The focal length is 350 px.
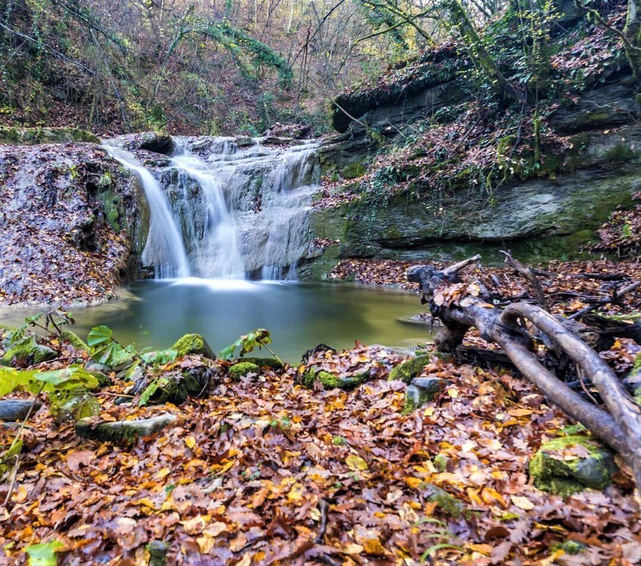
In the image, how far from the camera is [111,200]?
10.2 m

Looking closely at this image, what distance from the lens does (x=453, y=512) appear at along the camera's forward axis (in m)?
1.61

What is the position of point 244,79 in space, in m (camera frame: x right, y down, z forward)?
(-5.01, -13.33, 22.72)

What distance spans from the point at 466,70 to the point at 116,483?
13133 millimetres

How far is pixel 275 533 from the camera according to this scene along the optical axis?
62.1 inches

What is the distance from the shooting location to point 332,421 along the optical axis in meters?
2.73

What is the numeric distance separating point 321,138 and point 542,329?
17638 mm

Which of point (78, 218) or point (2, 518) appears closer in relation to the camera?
point (2, 518)

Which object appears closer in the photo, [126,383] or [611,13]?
[126,383]

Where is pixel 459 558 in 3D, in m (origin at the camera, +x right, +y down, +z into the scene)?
(0.55, 1.08, 1.36)

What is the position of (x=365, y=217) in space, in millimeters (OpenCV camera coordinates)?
(1467, -2110, 11180)

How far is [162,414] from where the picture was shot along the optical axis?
2.81m

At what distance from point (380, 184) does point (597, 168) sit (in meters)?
5.49

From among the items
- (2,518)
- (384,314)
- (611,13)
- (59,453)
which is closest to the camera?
(2,518)

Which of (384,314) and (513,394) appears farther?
(384,314)

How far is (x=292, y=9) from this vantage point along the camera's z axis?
2680cm

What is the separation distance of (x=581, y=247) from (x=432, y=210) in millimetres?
3759

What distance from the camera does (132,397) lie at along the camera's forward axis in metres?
3.18

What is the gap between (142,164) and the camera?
490 inches

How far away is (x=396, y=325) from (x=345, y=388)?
3.09 meters

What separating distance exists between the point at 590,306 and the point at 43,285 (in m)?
9.13

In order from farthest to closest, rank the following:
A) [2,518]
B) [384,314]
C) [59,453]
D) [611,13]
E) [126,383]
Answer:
[611,13] → [384,314] → [126,383] → [59,453] → [2,518]

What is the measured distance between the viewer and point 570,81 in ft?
28.8
